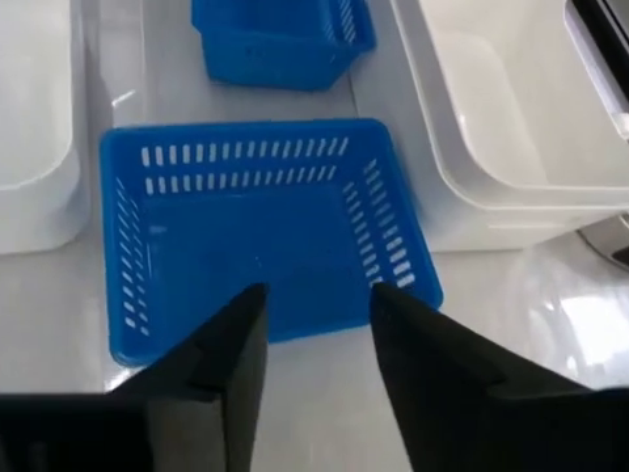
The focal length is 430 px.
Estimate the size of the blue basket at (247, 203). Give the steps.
Real size ≈ 14.9 cm
Edges: (104, 248), (418, 230)
Size in the image = √((418 - 104)² + (248 - 230)²) = 315 px
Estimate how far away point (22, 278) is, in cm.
22.0
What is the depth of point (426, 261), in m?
0.211
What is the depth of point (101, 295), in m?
0.226
